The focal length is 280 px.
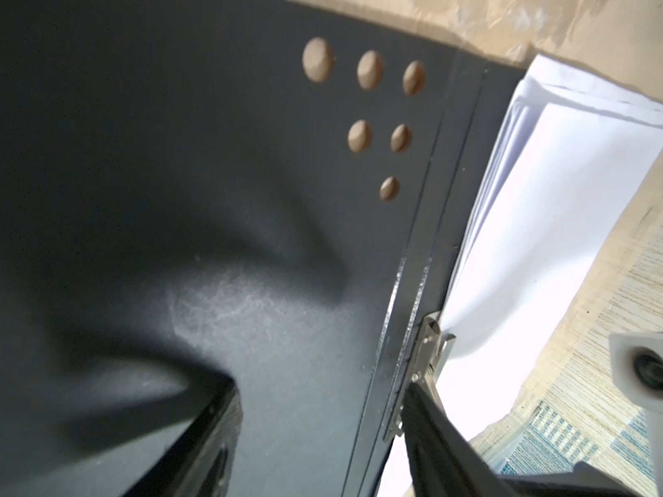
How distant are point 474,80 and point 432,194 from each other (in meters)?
0.03

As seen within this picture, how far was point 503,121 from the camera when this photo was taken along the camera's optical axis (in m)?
0.09

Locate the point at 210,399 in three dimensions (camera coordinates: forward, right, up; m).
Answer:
(0.079, -0.035, -0.040)

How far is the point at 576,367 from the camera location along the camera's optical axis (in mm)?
563

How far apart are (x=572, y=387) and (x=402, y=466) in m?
0.57

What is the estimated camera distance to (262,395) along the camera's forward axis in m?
0.09

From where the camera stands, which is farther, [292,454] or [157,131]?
[292,454]

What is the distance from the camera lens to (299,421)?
0.351 ft

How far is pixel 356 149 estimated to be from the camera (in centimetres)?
6.5

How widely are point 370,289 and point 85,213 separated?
0.224ft

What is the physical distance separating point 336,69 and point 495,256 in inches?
4.44

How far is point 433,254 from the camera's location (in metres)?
0.10

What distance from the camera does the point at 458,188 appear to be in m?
0.09

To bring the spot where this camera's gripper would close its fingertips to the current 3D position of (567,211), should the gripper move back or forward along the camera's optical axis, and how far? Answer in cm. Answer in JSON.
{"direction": "forward", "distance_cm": 4.9}

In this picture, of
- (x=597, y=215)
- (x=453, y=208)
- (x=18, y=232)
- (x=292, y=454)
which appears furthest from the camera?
(x=597, y=215)

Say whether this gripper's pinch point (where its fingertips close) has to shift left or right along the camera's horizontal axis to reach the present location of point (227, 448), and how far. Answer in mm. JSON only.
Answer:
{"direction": "left", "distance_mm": 30}

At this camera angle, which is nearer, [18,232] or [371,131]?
[18,232]

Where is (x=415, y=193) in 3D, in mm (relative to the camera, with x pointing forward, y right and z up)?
(81, 24, 15)

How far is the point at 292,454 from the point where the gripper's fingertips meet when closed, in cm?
3.7

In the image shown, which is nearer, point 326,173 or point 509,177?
point 326,173

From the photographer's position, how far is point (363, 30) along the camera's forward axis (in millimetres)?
63

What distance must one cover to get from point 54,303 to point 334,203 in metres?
0.06

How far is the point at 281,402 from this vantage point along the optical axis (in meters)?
0.10

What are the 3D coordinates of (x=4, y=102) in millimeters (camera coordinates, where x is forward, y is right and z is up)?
(40, -50, 21)

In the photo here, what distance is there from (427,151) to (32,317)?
0.09 metres

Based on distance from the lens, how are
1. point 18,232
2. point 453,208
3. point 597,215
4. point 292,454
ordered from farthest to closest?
point 597,215 → point 292,454 → point 453,208 → point 18,232

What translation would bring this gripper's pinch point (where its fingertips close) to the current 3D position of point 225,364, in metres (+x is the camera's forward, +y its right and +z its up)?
(-0.019, -0.026, 0.018)
